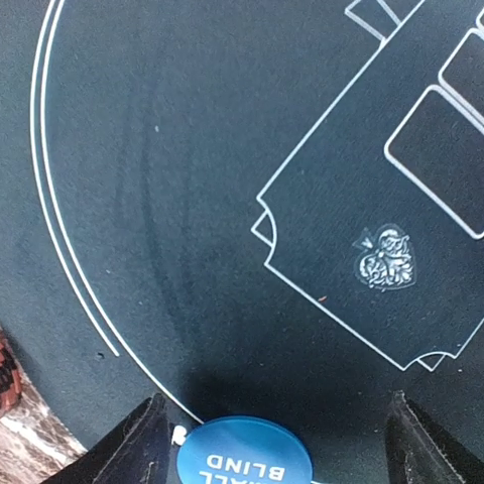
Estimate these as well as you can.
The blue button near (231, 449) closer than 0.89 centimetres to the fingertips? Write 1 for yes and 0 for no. 0
